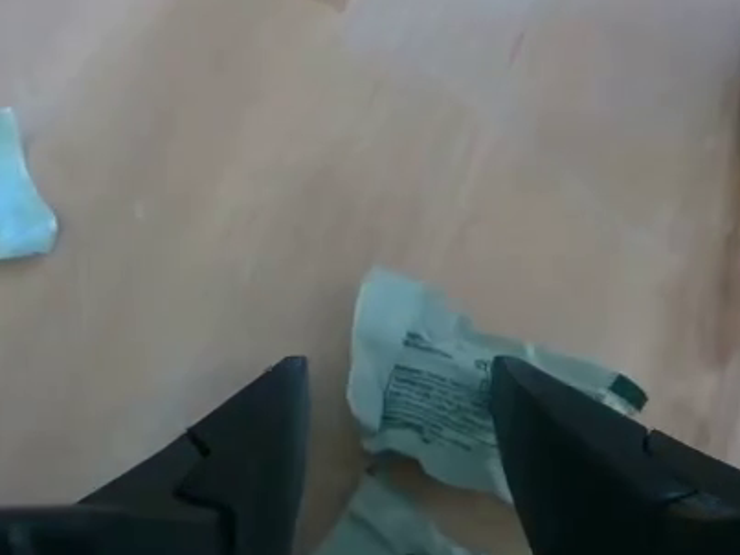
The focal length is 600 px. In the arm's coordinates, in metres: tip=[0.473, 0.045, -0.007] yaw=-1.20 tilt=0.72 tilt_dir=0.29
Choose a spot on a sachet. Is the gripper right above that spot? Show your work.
Sachet: at (461, 396)
Spot straight below the gripper: (413, 390)
Offset right in the image ~ 0.008 m
Offset up in the image ~ -0.001 m
Image right, in the arm's axes = (cos(yaw), sin(yaw)) = (cos(-1.20), sin(-1.20)) = (0.362, -0.932)
Image up, in the arm's axes = (-sin(yaw), cos(yaw)) = (0.932, 0.362)
Move = offset right * image right + offset up * image up = 0.008 * (0.362, -0.932) + (-0.001) * (0.932, 0.362) = (0.002, -0.008) m
Goal = tip + move = (0.473, 0.045) + (0.002, -0.008) = (0.475, 0.037) m
Length of the move = sqrt(0.002**2 + (-0.008)**2) = 0.008 m
Lined up (within 0.02 m)? 0.008 < 0.02, so yes
